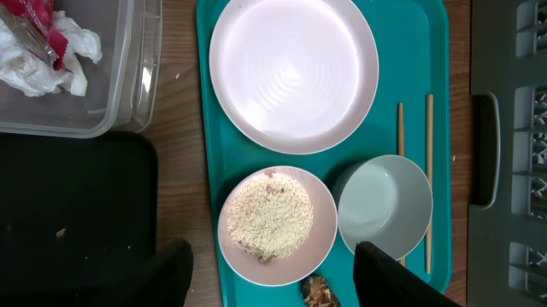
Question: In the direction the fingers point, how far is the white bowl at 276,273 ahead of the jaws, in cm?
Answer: 13.4cm ahead.

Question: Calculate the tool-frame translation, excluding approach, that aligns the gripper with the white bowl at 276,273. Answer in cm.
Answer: It's 0.3cm to the right and 16.6cm down.

